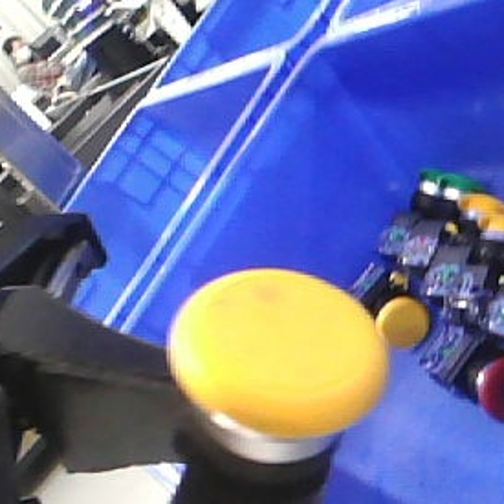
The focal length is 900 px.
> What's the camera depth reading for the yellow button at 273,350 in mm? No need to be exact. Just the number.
156
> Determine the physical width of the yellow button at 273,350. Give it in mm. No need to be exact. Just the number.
39
